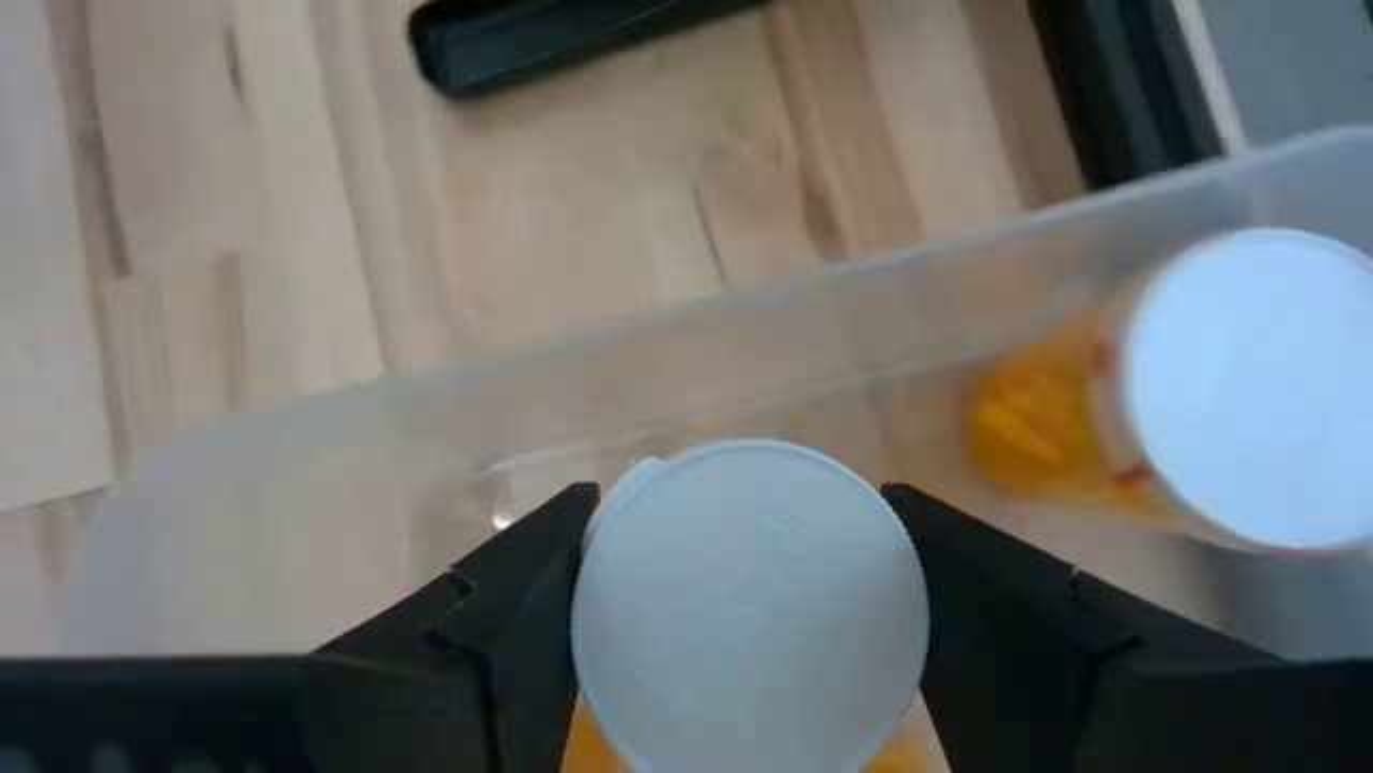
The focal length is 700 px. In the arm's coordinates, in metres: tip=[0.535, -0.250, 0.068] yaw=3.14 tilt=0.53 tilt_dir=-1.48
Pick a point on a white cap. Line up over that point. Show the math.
White cap: pixel (751, 608)
Going straight down, the gripper lands at: (752, 509)
Gap right in the picture ≈ -0.001 m
Gap up in the picture ≈ -0.011 m
Picture right, in the arm's axes = (cos(yaw), sin(yaw)) = (cos(3.14), sin(3.14)) = (-1.000, 0.002)
Picture up, in the arm's axes = (-sin(yaw), cos(yaw)) = (-0.002, -1.000)
Move = gap right × picture right + gap up × picture up = -0.001 × (-1.000, 0.002) + (-0.011) × (-0.002, -1.000) = (0.001, 0.011) m
Target = tip + move = (0.535, -0.250) + (0.001, 0.011) = (0.536, -0.239) m
Length of the move = √(0.001² + 0.011²) = 0.011 m
Lined up before the move (within 0.02 m)? 0.011 < 0.02, so yes
